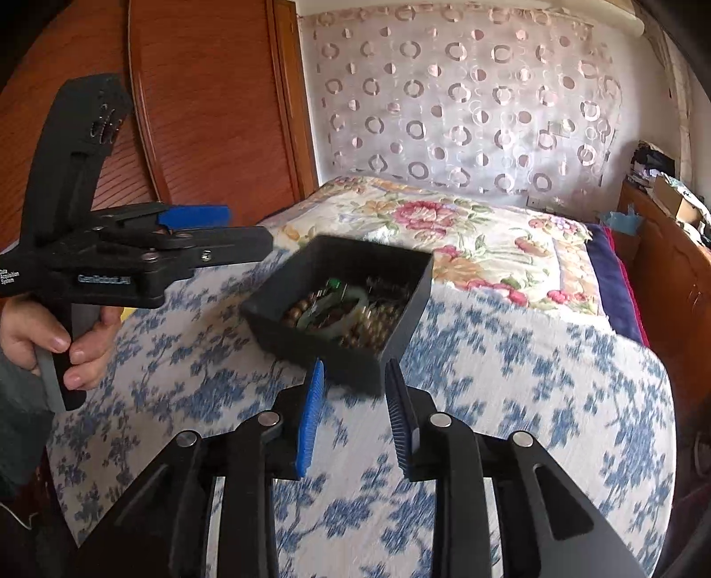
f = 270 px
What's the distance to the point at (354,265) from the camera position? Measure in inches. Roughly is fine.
11
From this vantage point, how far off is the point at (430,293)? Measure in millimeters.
264
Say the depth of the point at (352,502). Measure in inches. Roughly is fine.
6
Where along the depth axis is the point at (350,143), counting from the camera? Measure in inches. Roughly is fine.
78
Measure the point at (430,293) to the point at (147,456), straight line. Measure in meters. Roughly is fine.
0.31
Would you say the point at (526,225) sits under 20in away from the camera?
Nope
